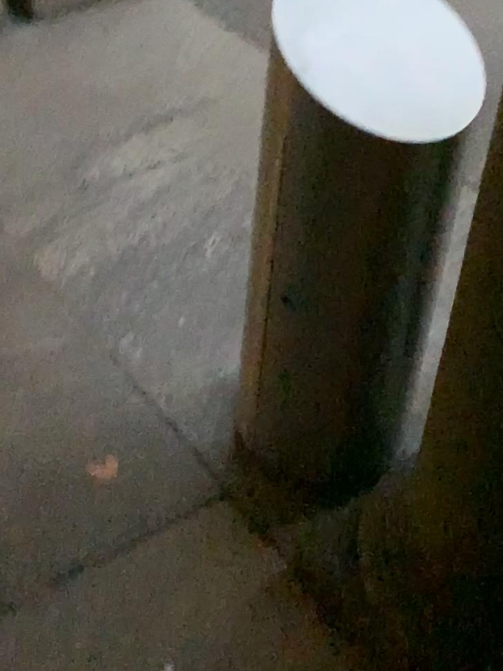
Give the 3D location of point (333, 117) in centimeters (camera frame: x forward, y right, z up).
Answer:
(180, 14, 36)

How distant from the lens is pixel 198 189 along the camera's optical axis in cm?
319

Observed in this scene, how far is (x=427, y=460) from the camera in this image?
1.95 metres

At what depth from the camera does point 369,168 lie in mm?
1859

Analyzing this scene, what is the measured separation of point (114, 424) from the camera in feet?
8.17

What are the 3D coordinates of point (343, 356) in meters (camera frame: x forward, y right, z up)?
(2.16, 0.18, -0.04)

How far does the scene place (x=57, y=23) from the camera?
3.91 meters

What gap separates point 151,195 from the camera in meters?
3.15

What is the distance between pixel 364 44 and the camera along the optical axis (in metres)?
1.87

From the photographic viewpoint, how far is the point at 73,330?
2712mm

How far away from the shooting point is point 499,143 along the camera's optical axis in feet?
4.98
